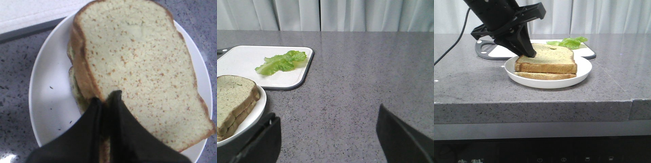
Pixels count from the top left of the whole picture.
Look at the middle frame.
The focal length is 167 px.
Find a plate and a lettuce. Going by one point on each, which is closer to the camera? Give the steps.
Plate: pixel (254, 115), depth ≈ 34.2 cm
Lettuce: pixel (281, 62), depth ≈ 49.2 cm
Depths: 34.2 < 49.2
Closer: plate
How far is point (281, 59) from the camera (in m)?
0.497
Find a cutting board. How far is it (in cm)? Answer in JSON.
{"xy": [244, 61], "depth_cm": 53.9}
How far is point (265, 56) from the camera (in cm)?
56.3
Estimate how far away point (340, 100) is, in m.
0.384
